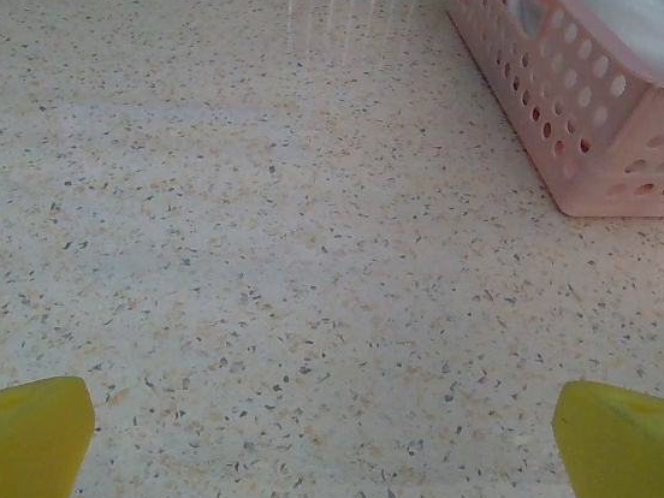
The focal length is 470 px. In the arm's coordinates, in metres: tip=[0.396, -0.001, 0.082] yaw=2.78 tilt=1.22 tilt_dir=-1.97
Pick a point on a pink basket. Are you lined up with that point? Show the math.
Pink basket: pixel (586, 125)
Spot straight below the gripper: (299, 495)
Offset right in the picture ≈ 0.122 m
Offset up in the picture ≈ 0.143 m
Picture right, in the arm's axes = (cos(yaw), sin(yaw)) = (cos(2.78), sin(2.78)) = (-0.935, 0.354)
Picture up, in the arm's axes = (-sin(yaw), cos(yaw)) = (-0.354, -0.935)
Move = offset right * picture right + offset up * picture up = 0.122 * (-0.935, 0.354) + 0.143 * (-0.354, -0.935) = (-0.165, -0.091) m
Target = tip + move = (0.396, -0.001) + (-0.165, -0.091) = (0.231, -0.092) m
Distance to move = sqrt((-0.165)^2 + (-0.091)^2) = 0.188 m
Lined up (within 0.02 m)? 0.188 >= 0.02, so no
